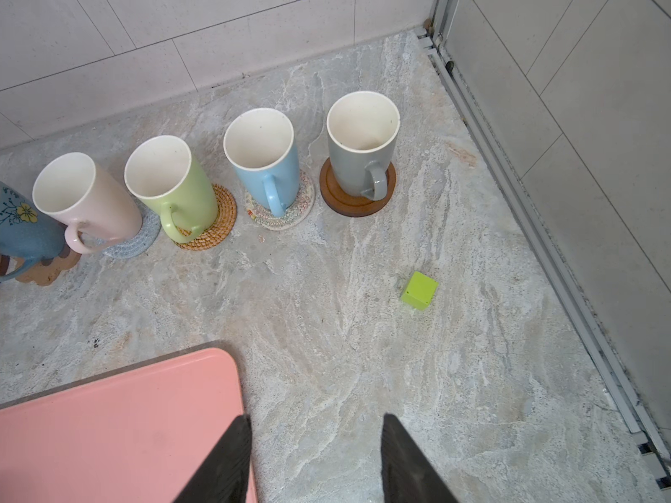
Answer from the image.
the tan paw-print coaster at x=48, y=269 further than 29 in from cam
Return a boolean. false
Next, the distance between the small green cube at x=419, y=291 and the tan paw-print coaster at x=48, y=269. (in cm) 54.4 cm
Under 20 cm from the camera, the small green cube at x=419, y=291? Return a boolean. false
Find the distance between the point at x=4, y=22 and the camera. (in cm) 36.8 cm
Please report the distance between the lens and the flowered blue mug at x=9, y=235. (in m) 0.331 m
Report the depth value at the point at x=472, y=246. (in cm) 38.9 cm
